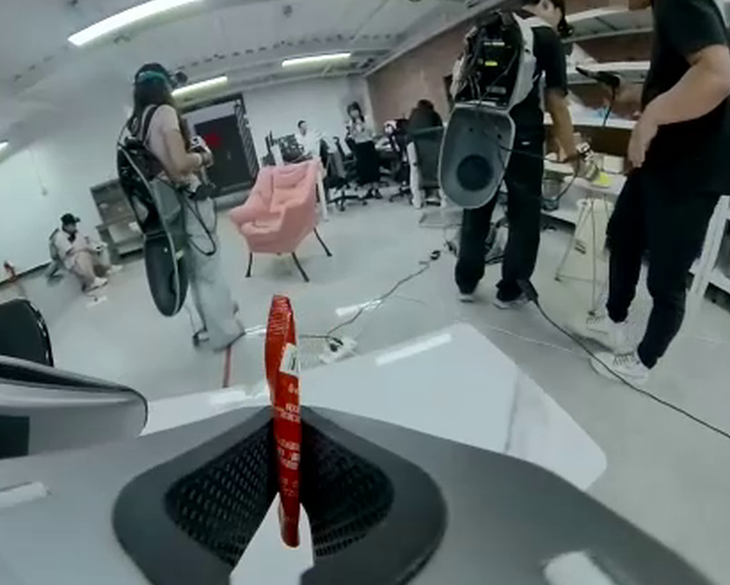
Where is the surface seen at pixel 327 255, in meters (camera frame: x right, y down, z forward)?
(-0.326, -0.334, 2.390)

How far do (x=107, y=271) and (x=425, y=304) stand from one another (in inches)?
151.25

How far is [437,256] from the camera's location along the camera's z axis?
2169 mm

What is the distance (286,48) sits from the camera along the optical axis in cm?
344.4

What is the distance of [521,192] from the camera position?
1.250 metres

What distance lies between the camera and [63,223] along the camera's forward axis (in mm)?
1915

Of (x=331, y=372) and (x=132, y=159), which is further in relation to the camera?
(x=132, y=159)

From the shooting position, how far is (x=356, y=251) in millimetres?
2417

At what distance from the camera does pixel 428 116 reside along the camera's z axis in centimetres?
299.9

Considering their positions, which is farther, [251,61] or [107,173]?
[251,61]

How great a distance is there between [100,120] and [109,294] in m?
2.793

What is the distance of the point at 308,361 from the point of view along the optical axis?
50.40 inches

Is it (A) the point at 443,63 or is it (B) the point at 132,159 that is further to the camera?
(A) the point at 443,63

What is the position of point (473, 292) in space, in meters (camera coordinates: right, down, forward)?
(0.667, 0.004, 1.682)

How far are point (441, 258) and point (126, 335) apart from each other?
2.499m

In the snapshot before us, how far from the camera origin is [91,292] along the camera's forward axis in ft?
7.143

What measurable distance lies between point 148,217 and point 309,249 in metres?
1.617
